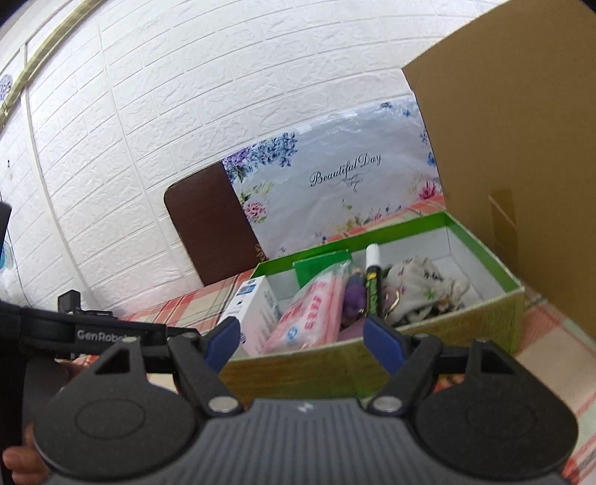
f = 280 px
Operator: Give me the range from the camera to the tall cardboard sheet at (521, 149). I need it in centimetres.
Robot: 17.2cm
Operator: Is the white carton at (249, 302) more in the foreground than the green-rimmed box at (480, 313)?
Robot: No
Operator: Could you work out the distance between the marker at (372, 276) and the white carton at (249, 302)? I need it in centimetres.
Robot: 12.7cm
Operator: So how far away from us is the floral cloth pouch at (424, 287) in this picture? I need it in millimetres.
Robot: 227mm
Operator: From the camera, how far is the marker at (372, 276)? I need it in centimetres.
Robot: 26.2cm
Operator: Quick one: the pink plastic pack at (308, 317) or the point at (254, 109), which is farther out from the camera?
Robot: The point at (254, 109)
